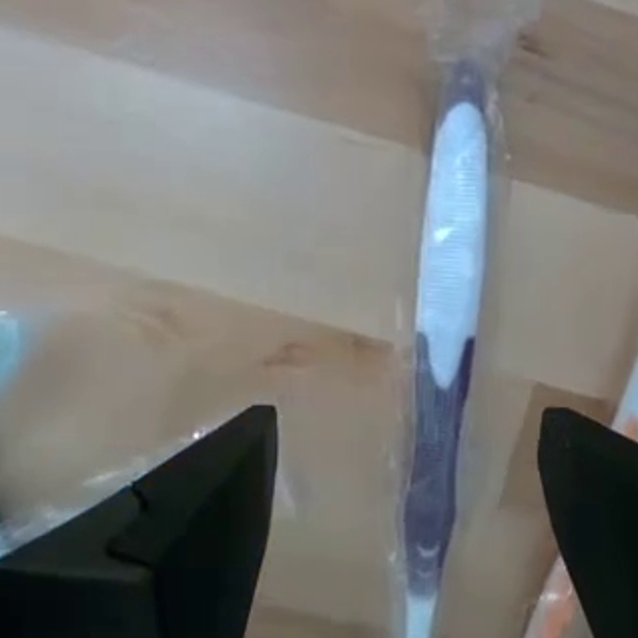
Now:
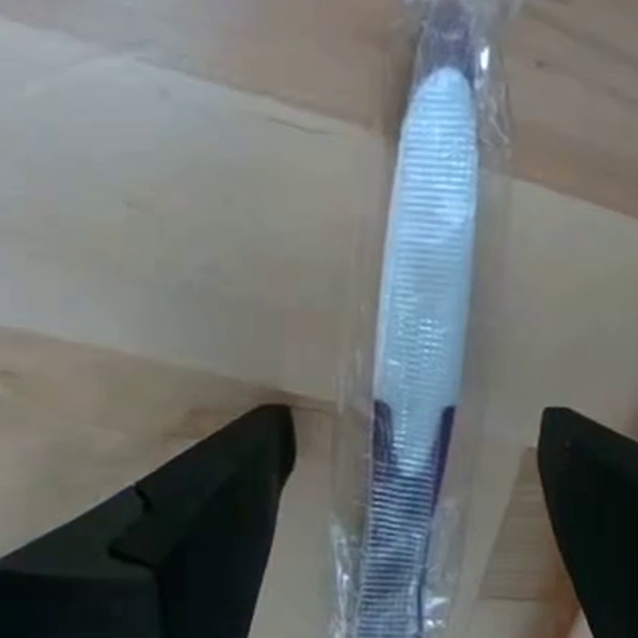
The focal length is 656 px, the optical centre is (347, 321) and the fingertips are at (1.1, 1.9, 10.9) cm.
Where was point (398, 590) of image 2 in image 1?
[436, 475]
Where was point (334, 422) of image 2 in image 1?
[388, 356]
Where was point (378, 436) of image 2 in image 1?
[419, 366]
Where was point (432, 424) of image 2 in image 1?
[458, 354]
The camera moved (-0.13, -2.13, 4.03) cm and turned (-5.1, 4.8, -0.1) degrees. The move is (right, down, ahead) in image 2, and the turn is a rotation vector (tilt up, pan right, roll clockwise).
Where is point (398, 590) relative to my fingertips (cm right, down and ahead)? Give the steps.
In image 1: (436, 475)
Lens distortion: small
With the camera's turn undone = (436, 475) rotated by (5.1, -4.8, 0.1) degrees = (379, 414)
Disparity in y = 414 - 590 = -176 px
Pixels from centre = 414 - 321 = 93 px
Depth = (focal length × move down - pixels from centre × move ahead) / disparity = (656 × (-2.13) - 93 × 4.03) / (-176) = (-1397.28 - 374.79) / (-176) = -1772.07 / (-176) = 10.1 cm
Right of the camera = (x - centre x) × depth / focal length = (398 - 347) × 10.1 / 656 = 0.8 cm
Down from the camera = (y - centre y) × depth / focal length = (590 - 321) × 10.1 / 656 = 4.1 cm
Offset = (right, down, depth) - fingertips = (0.8, 4.1, 10.1) - (1.1, 1.9, 10.9) = (-0.3, 2.2, -0.8) cm
Between the fingers? no
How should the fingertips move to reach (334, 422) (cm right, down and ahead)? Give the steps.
In image 1: (388, 356)
Lens distortion: small
With the camera's turn undone = (388, 356) rotated by (5.1, -4.8, 0.1) degrees = (333, 298)
Disparity in y = 298 - 422 = -124 px
Pixels from centre = 298 - 321 = -23 px
Depth = (focal length × move down - pixels from centre × move ahead) / disparity = (656 × (-2.13) - (-23) × 4.03) / (-124) = (-1397.28 - (-92.69)) / (-124) = -1304.59 / (-124) = 10.5 cm
Right of the camera = (x - centre x) × depth / focal length = (334 - 347) × 10.5 / 656 = -0.2 cm
Down from the camera = (y - centre y) × depth / focal length = (422 - 321) × 10.5 / 656 = 1.6 cm
Offset = (right, down, depth) - fingertips = (-0.2, 1.6, 10.5) - (1.1, 1.9, 10.9) = (-1.3, -0.3, -0.4) cm
Between the fingers? yes
